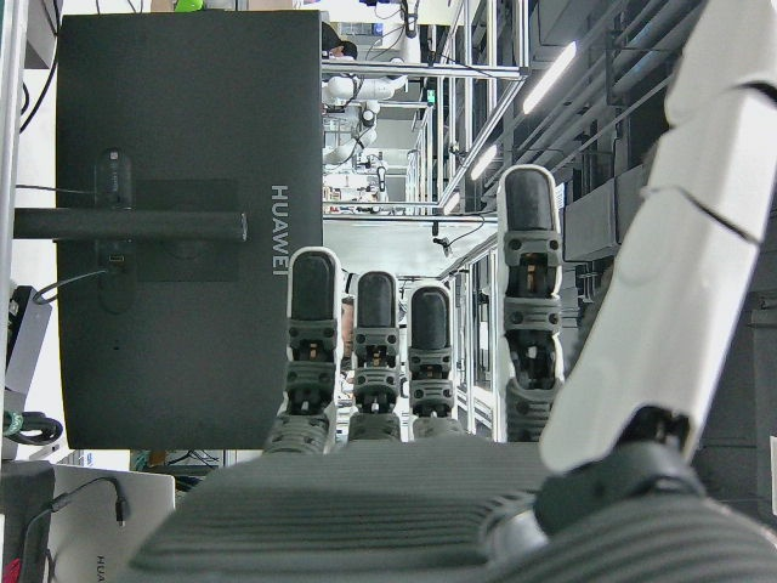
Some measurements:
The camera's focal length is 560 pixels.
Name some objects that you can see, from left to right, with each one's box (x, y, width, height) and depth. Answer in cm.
1. black cable: [2, 411, 61, 35], 68.1 cm
2. black cable: [17, 476, 112, 105], 70.4 cm
3. silver laptop: [49, 465, 126, 118], 74.1 cm
4. black monitor: [56, 11, 266, 438], 66.7 cm

